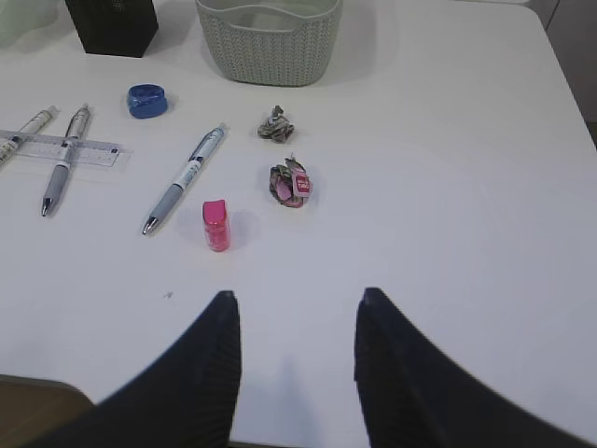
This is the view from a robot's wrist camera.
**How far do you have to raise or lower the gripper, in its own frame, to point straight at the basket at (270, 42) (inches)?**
up by 1.2 in

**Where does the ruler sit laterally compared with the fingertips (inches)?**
left by 9.6 in

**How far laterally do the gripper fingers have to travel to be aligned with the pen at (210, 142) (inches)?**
left by 3.1 in

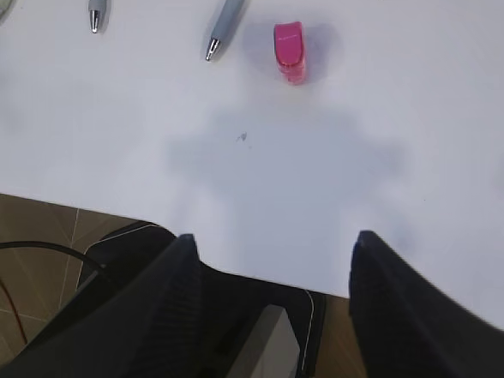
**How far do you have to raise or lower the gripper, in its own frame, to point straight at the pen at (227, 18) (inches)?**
up by 1.5 in

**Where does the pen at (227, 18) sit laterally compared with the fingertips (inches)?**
left by 1.1 in

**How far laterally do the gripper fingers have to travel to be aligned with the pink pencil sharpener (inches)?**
right by 0.6 in

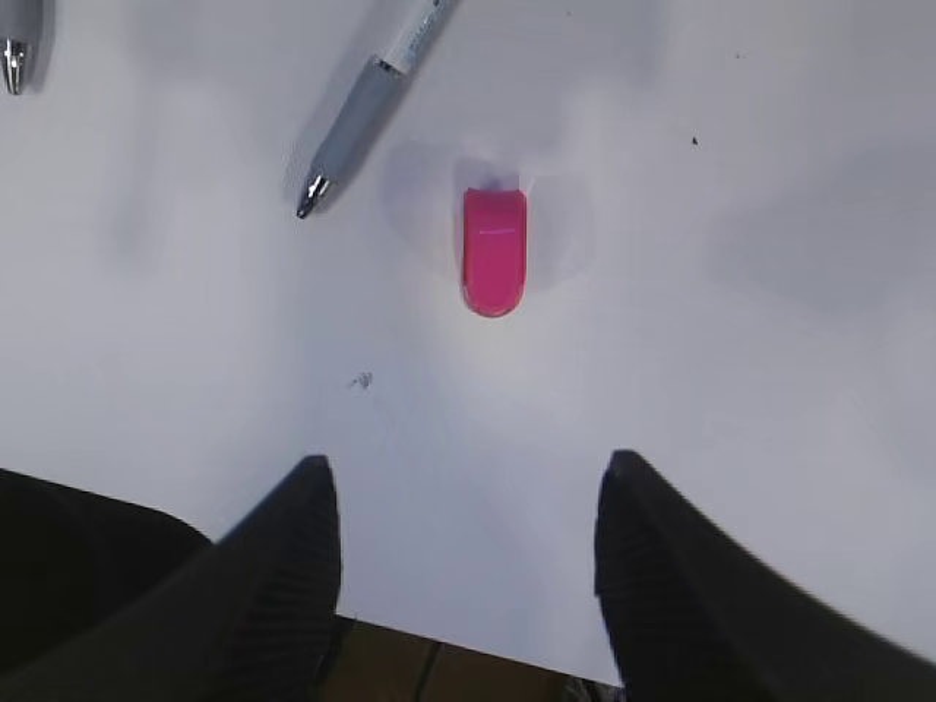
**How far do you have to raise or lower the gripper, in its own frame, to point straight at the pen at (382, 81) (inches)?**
up by 1.9 in

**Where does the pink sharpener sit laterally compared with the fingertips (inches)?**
right by 0.5 in

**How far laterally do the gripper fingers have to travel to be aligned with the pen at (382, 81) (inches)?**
left by 0.9 in

